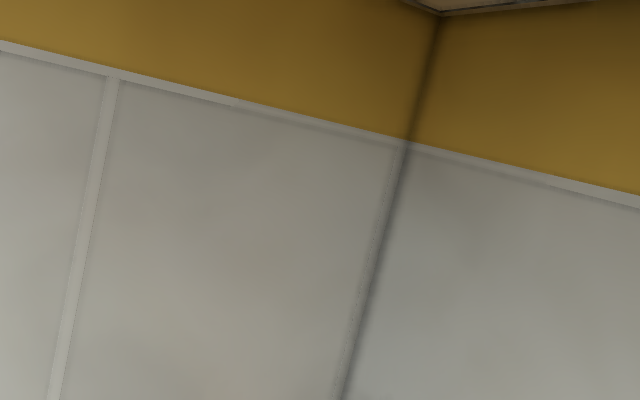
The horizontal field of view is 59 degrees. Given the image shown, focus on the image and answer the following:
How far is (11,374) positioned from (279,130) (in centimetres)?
65.2

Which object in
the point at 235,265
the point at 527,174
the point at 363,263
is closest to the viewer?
the point at 527,174

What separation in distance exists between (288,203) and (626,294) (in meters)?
0.628

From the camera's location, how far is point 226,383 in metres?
1.177

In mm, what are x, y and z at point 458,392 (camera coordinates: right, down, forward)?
(240, 334, 979)

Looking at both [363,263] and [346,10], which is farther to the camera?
[363,263]

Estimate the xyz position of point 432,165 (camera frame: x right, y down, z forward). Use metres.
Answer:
(0.228, -0.070, 1.142)

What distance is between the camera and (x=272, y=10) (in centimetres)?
104.2

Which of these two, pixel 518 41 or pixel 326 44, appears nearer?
pixel 518 41

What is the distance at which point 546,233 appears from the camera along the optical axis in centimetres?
86.5

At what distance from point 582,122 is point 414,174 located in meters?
0.406

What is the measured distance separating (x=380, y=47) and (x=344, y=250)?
17.04 inches

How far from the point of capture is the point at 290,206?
1147mm

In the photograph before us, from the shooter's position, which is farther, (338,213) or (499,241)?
(338,213)

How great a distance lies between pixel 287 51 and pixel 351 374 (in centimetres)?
72.7

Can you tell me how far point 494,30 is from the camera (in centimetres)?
104.0

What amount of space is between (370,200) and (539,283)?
17.47 inches

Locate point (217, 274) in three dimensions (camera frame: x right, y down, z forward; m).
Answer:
(-0.203, 0.147, 1.114)

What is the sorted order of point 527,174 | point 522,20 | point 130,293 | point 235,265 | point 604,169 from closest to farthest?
point 604,169
point 527,174
point 522,20
point 130,293
point 235,265

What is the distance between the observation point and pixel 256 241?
1.133 meters

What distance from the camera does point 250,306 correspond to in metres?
1.160

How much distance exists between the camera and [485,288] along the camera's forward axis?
96.0cm

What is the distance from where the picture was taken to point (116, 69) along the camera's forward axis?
952 millimetres
